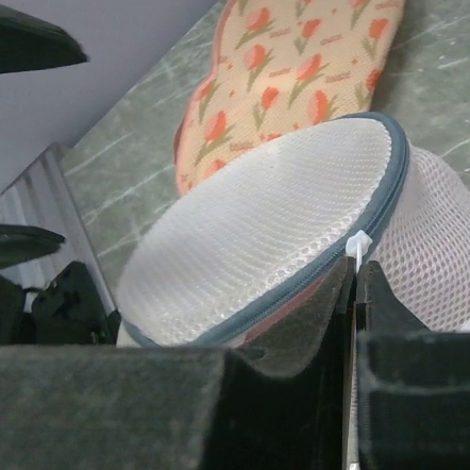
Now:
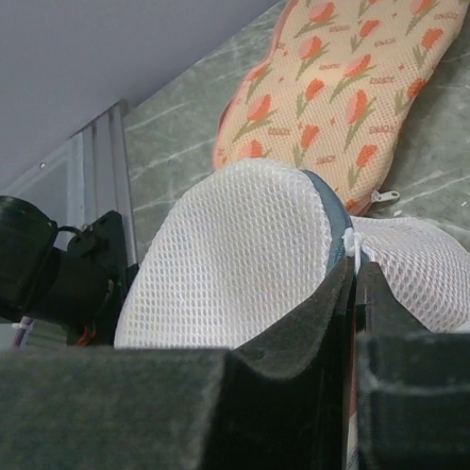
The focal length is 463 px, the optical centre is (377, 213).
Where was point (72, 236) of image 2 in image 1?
[35, 297]
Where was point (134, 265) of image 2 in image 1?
[113, 312]
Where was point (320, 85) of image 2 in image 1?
[275, 92]
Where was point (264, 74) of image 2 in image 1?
[212, 91]
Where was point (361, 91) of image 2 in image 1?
[319, 92]
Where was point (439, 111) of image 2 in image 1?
[398, 98]
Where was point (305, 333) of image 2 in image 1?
on the gripper
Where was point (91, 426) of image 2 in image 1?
on the gripper
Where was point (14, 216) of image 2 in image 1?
out of view
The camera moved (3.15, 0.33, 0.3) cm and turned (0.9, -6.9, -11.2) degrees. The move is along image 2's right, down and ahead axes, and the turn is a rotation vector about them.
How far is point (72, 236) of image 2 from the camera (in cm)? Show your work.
Match in image 1: (35, 297)
Lens distortion: too large to triangulate
Depth by eye ≈ 51.3 cm
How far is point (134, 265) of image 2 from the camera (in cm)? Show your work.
Match in image 1: (113, 312)
Lens distortion: small
Corrected for the turn = (113, 312) rotated by (-0.9, 6.9, 11.2) degrees = (168, 268)
Parallax in x = 168 - 134 = 34 px
Pixels from centre = 168 - 377 = -209 px
Depth = (focal length × move right - pixels from centre × move ahead) / parallax = (463 × 3.15 - (-209) × 0.3) / 34 = (1458.45 - (-62.7)) / 34 = 1521.15 / 34 = 44.7 cm
